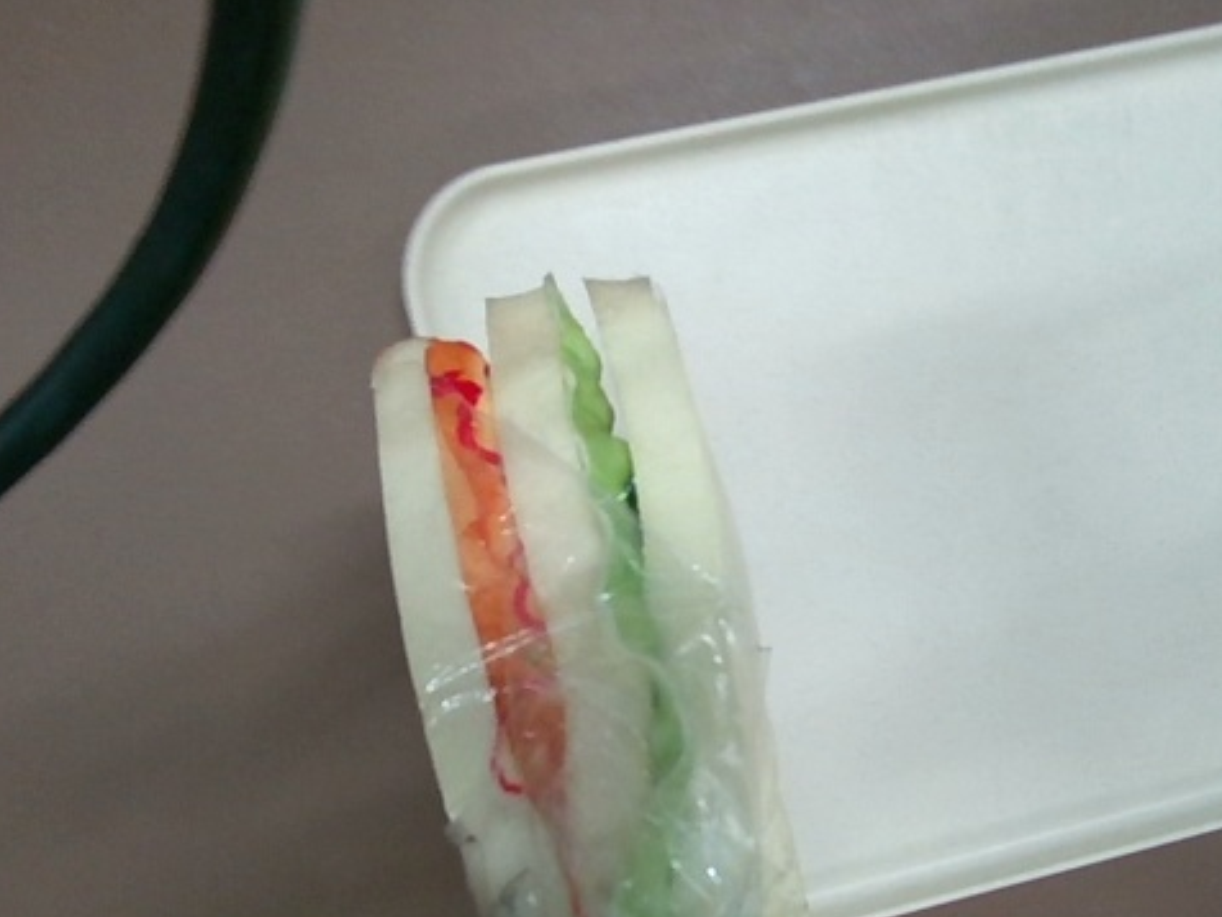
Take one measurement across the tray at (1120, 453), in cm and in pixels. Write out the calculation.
True span ~ 27.0 cm
Opposite edges: (956, 78), (1108, 860)
Span in pixels = sqrt((1108 - 956)**2 + (860 - 78)**2) = 797 px
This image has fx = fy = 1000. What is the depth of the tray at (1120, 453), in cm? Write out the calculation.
Distance = focal length * true span / span in pixels = 1000 * 27.0 / 797 = 33.9 cm
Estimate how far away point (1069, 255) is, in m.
0.320
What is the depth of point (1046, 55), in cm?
30.8
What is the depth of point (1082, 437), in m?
0.333
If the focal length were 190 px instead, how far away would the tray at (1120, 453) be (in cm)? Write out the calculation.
Distance = focal length * true span / span in pixels = 190 * 27.0 / 797 = 6.4 cm
